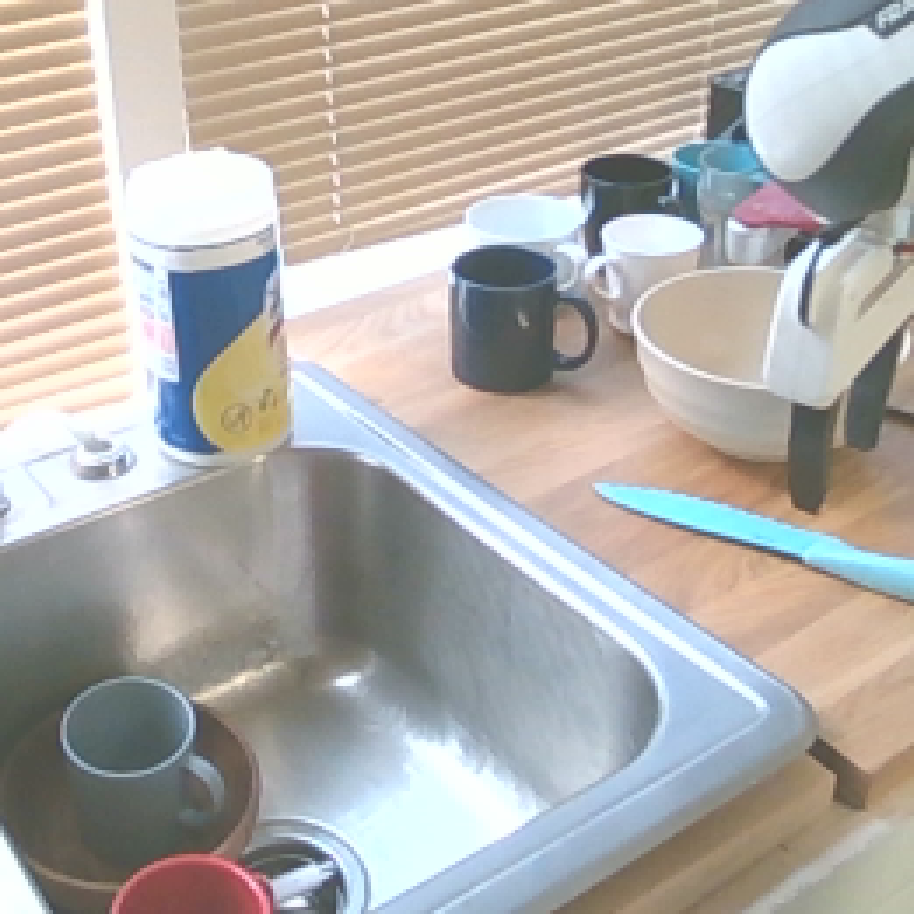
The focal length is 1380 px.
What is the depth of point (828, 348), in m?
0.70
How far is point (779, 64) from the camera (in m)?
0.61
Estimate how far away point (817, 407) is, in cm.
76.2
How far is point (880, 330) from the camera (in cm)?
76.5
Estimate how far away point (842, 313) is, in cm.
70.2
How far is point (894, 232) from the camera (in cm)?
72.3
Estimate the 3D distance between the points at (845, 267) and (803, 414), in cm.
10.7
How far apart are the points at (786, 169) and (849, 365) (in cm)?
17.0
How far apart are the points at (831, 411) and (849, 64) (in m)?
0.25
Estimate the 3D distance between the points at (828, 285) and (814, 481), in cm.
14.8
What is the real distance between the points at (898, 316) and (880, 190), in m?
0.22
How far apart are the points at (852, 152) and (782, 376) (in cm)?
17.7
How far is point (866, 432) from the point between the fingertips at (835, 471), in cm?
4.1
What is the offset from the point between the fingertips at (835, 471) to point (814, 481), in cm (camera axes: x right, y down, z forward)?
-3.1, -0.1, -4.6
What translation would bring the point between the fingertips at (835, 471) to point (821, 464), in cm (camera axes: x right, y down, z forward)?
-3.1, -1.3, -5.6
